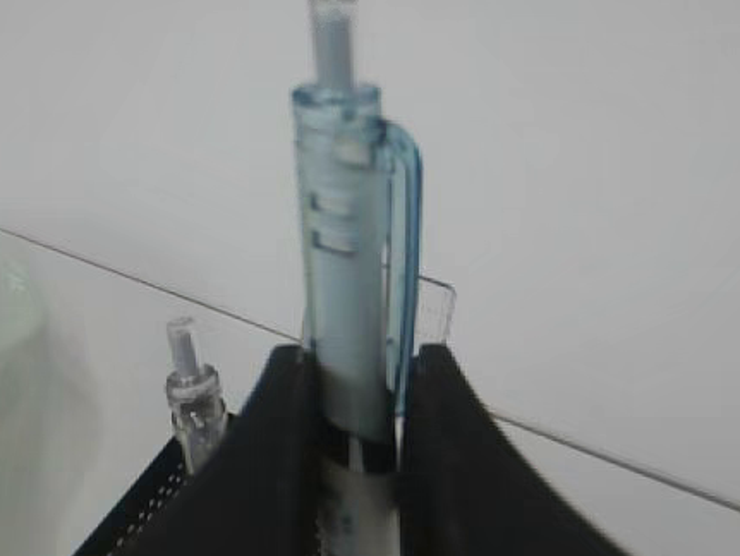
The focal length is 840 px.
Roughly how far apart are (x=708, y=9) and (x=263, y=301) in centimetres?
37.1

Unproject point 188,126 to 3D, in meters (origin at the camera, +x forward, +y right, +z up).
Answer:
(0.471, -0.103, 0.086)

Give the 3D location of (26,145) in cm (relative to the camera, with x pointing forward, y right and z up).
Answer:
(46.7, -19.2, 7.4)

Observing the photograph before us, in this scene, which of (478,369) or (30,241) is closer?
(478,369)

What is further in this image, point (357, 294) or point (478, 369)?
point (478, 369)

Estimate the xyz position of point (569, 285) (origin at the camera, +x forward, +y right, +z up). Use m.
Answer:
(0.367, 0.086, -0.003)

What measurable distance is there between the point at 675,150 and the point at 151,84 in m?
0.305

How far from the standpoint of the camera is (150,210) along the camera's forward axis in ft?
1.369

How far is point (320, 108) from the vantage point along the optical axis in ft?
0.310

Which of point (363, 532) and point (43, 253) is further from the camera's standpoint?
point (43, 253)

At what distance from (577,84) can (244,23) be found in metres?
0.229

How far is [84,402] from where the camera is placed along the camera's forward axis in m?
0.335

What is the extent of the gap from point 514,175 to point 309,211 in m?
0.337

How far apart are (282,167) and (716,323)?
0.724ft

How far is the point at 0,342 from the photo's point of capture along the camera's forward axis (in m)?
0.306

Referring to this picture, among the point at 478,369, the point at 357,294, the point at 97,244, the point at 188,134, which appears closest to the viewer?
the point at 357,294

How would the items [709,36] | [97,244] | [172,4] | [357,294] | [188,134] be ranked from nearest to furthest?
[357,294] → [97,244] → [188,134] → [709,36] → [172,4]

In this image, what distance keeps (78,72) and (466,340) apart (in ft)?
1.060

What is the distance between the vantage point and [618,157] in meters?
0.433

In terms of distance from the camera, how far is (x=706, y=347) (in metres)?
0.339

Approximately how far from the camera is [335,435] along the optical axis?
111 mm

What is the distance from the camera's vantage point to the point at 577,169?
42.8cm

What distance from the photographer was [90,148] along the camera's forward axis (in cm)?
46.1
